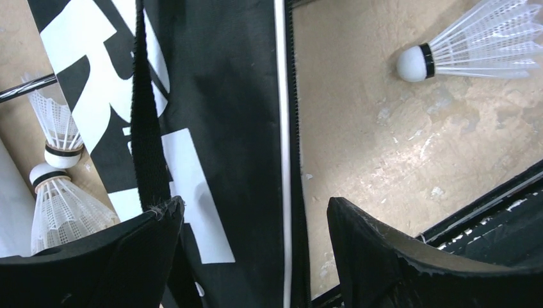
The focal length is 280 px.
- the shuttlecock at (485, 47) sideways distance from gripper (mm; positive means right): 146
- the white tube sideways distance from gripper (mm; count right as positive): -218
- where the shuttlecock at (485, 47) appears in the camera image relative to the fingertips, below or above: above
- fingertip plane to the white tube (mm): 50
